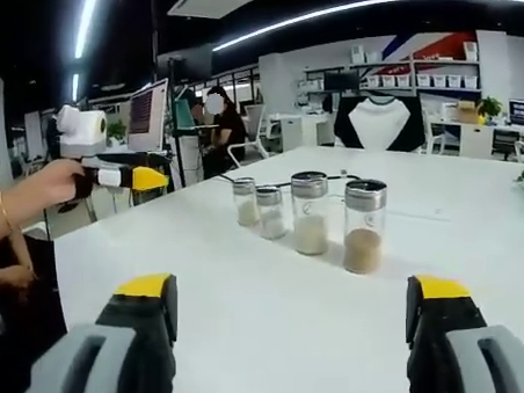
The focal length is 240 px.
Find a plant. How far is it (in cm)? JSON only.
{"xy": [488, 107], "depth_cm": 207.2}
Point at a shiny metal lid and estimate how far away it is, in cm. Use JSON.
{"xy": [365, 194], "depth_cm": 28.0}
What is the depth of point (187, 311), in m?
0.25
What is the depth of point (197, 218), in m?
0.52
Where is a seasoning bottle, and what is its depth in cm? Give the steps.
Position in the image: (308, 184)
Edge pixels: (293, 213), (326, 213)
Apparent size = 326 - 293 = 33 px
True size ≈ 4.8 cm
Depth = focal length · true size / apparent size = 240 · 4.8 / 33 = 34.9 cm
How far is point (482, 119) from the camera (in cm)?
204.9
